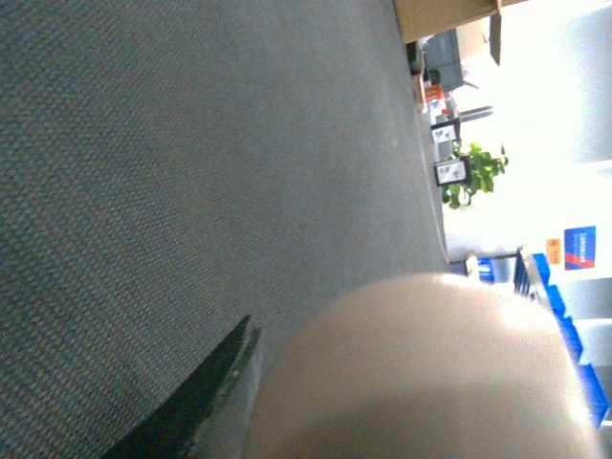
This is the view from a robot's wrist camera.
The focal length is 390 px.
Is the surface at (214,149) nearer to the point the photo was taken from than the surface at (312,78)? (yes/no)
Yes
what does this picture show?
a tilted close-up of a dark grey textured surface with a blurry beige object in front and a bright room with a plant and blue items in the background.
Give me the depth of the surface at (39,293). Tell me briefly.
The depth is 89 mm.
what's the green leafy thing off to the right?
looks like a plant
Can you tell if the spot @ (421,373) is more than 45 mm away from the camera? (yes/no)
Yes
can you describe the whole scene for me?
a dark grey, woven-looking surface fills most of the view, and the camera is tilted so the room looks slanted. a blurry, pale beige rounded object is very close at the bottom. off to the right there's a white wall with a green plant, some blue items and a small blue and orange picture or sign.
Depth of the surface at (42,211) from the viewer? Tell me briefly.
Depth: 91 mm.
